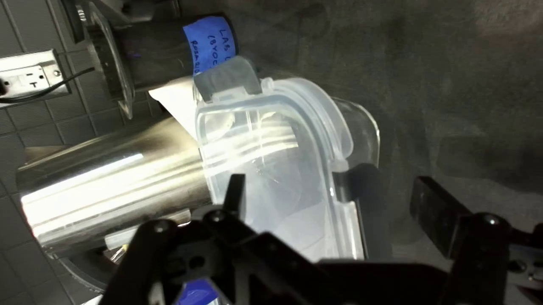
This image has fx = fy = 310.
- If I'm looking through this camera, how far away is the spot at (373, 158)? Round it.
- ~22cm
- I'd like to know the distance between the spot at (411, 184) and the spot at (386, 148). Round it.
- ~3cm
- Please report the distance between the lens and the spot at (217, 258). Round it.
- ~11cm
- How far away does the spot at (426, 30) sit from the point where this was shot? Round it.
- ~16cm
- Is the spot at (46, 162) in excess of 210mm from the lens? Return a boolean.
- true
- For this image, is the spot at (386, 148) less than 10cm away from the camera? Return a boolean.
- false
